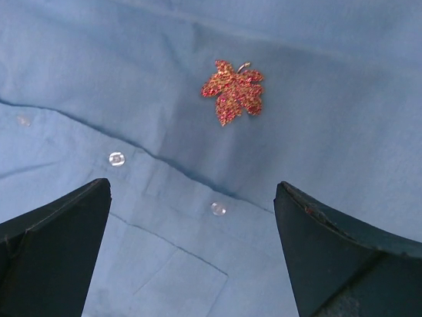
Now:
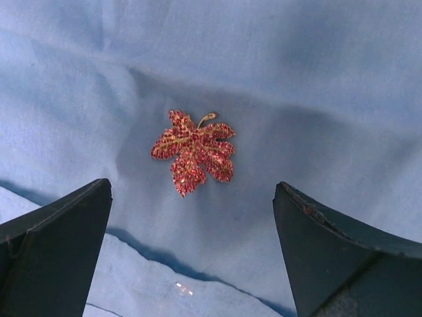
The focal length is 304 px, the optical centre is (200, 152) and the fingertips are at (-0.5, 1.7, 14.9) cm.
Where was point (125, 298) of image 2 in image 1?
[168, 220]
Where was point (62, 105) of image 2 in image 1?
[135, 56]
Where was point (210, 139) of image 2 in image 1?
[245, 82]
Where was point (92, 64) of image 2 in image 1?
[159, 25]
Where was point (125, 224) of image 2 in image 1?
[175, 152]
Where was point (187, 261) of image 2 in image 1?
[224, 182]
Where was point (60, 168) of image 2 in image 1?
[126, 107]
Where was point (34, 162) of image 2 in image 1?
[106, 102]
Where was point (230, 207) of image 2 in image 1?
[259, 135]
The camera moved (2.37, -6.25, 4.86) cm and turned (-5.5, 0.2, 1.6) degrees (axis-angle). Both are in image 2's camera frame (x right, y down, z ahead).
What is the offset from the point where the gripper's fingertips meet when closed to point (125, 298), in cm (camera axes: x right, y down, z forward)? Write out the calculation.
Match in image 1: (168, 220)
Lens distortion: small
Without the rotation = (168, 220) rotated by (5.5, -0.2, -1.6) degrees = (169, 191)
Parallax in y = 191 − 298 = -107 px
Pixels from centre = 191 − 152 = 39 px
Depth = (focal length × move down − pixels from centre × move ahead) / parallax = (304 × (-6.25) − 39 × 4.86) / (-107) = (-1900 − 189.54) / (-107) = -2089.54 / (-107) = 19.5 cm
Right of the camera = (x − centre x) × depth / focal length = (125 − 200) × 19.5 / 304 = -4.8 cm
Down from the camera = (y − centre y) × depth / focal length = (298 − 152) × 19.5 / 304 = 9.4 cm
Offset = (right, down, depth) − fingertips = (-4.8, 9.4, 19.5) − (-0.5, 1.7, 14.9) = (-4.3, 7.7, 4.6) cm
Between the fingers? no
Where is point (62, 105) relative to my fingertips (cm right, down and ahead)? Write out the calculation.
Match in image 1: (135, 56)
Lens distortion: small
Without the rotation = (135, 56) rotated by (5.5, -0.2, -1.6) degrees = (128, 25)
Parallax in y = 25 − 105 = -80 px
Pixels from centre = 25 − 152 = -127 px
Depth = (focal length × move down − pixels from centre × move ahead) / parallax = (304 × (-6.25) − (-127) × 4.86) / (-80) = (-1900 − (-617.22)) / (-80) = -1282.78 / (-80) = 16.0 cm
Right of the camera = (x − centre x) × depth / focal length = (62 − 200) × 16.0 / 304 = -7.3 cm
Down from the camera = (y − centre y) × depth / focal length = (105 − 152) × 16.0 / 304 = -2.5 cm
Offset = (right, down, depth) − fingertips = (-7.3, -2.5, 16.0) − (-0.5, 1.7, 14.9) = (-6.8, -4.2, 1.1) cm
Between the fingers? no
